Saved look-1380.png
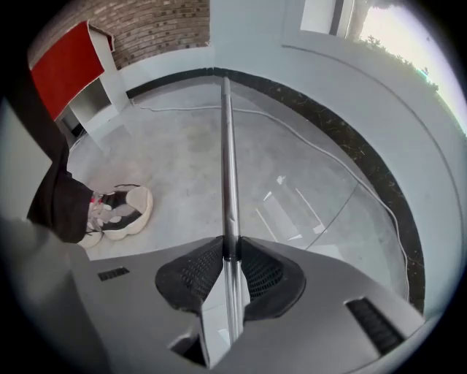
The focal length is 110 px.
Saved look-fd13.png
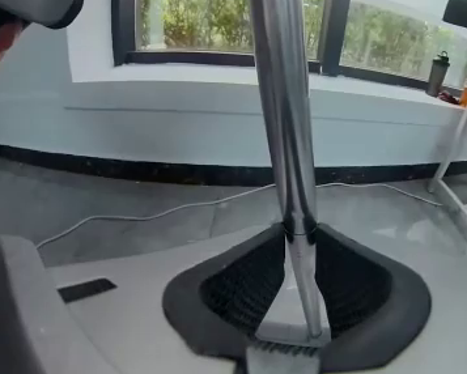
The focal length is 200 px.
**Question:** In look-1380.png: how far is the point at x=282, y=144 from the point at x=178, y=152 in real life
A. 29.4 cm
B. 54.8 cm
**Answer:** A.

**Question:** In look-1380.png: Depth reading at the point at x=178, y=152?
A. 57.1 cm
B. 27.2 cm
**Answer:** B.

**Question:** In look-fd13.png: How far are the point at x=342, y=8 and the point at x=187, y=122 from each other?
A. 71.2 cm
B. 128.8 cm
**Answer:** A.

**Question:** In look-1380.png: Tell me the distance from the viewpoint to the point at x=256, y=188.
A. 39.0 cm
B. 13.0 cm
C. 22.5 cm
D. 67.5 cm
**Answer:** C.

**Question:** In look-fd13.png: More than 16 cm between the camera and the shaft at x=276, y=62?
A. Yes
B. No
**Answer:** B.

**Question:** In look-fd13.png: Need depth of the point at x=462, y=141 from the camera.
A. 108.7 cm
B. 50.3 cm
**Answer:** B.

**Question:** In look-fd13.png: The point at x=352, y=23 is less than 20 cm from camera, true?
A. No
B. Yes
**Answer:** A.

